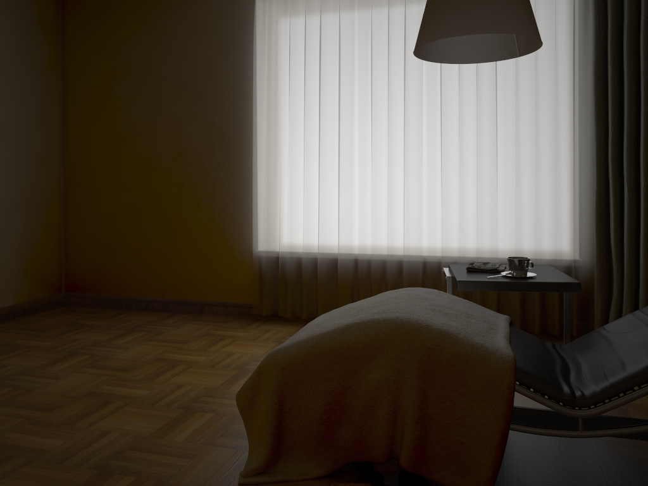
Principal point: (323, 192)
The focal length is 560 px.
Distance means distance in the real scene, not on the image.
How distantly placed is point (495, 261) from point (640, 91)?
3.98ft

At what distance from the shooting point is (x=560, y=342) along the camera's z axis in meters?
3.26

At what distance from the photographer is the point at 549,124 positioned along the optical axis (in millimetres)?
3304

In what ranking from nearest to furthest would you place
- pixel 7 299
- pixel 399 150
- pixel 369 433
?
pixel 369 433
pixel 399 150
pixel 7 299

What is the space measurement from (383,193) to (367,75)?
0.77m

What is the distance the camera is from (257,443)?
181 cm

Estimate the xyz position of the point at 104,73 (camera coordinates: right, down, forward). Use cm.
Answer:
(-170, -92, 431)

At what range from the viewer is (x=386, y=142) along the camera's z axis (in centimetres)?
359

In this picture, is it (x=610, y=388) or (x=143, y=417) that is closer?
(x=610, y=388)

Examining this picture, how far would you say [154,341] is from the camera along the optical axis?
11.0 feet

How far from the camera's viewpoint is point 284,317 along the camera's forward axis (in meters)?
3.94

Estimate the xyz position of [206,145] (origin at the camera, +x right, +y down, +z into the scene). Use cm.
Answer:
(-85, -34, 405)

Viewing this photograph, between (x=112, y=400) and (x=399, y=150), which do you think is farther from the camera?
(x=399, y=150)

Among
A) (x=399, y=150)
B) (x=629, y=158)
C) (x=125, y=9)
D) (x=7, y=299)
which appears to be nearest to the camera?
(x=629, y=158)

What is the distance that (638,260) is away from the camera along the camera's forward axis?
2.92m

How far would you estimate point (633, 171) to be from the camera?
292 cm

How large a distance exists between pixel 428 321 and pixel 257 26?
2711 mm

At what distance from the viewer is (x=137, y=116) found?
13.9 feet

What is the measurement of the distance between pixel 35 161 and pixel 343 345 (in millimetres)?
3368

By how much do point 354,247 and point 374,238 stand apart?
0.16m

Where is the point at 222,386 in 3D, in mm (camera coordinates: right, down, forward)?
(-469, 896, 2579)

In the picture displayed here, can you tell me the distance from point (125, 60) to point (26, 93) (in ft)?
2.44

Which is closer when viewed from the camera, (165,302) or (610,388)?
(610,388)
